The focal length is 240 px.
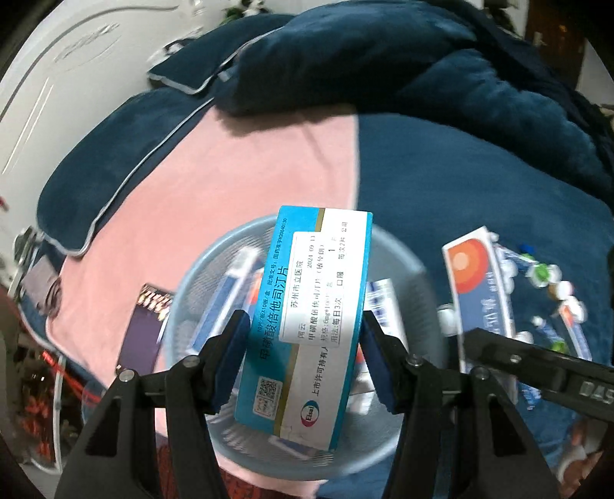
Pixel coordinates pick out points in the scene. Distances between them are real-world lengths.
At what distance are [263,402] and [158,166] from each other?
0.56 metres

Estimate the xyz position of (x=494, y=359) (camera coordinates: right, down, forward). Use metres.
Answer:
(0.111, 0.061, 0.096)

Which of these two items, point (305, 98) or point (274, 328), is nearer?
point (274, 328)

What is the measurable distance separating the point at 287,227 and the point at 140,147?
0.57 meters

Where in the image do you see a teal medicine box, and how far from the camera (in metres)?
(307, 314), 0.106 metres

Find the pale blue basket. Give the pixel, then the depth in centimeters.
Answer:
(406,264), 20.9 centimeters

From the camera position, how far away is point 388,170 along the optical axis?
382 millimetres

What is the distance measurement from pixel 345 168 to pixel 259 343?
358 millimetres

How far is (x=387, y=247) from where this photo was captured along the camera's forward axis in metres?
0.22

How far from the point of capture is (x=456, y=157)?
1.280 feet

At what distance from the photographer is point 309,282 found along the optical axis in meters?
0.11

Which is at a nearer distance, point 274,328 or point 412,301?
point 274,328

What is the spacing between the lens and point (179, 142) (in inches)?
19.80

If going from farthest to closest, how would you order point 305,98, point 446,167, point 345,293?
point 305,98, point 446,167, point 345,293

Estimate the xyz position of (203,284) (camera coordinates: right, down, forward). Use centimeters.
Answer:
(-10.5, 2.9, 22.5)

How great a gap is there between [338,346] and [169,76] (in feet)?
3.02

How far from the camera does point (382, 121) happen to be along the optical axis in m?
0.47

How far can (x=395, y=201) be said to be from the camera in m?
0.34

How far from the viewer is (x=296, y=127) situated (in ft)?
1.55
